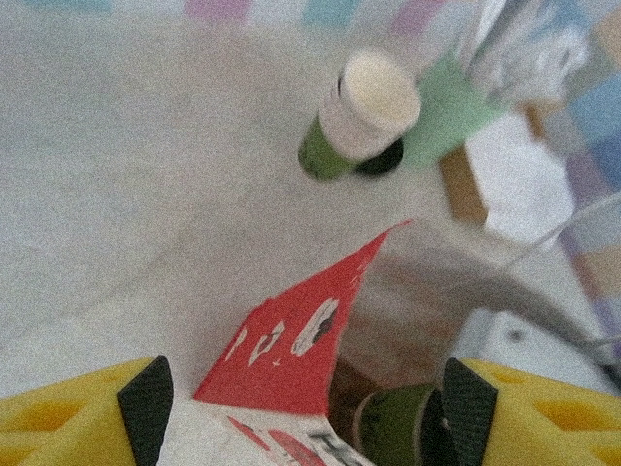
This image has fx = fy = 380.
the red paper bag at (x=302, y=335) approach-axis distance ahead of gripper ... 10.0 centimetres.
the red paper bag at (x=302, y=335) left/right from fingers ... 0.2 centimetres to the left.
